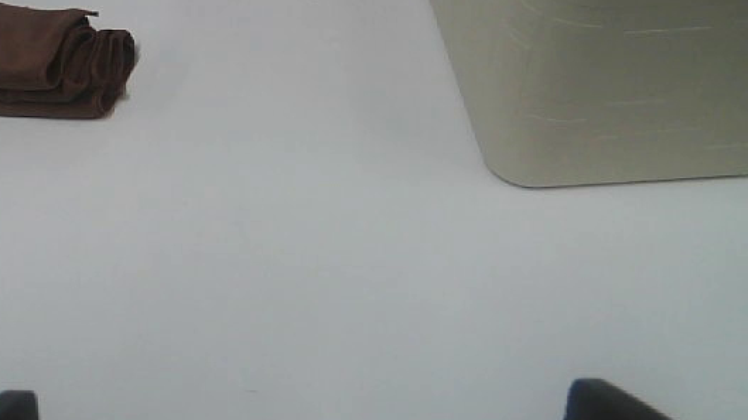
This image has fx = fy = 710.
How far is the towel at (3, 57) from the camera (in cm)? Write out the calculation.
Actual size ~ 8.6 cm
Edges: (0, 115), (6, 5)
Apparent size = sqrt((6 - 0)**2 + (115 - 5)**2) = 110 px
Distance = focal length * actual size / apparent size = 710 * 8.6 / 110 = 55.5 cm
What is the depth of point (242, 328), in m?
0.413
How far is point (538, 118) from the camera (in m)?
0.421
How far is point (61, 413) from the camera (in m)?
0.380
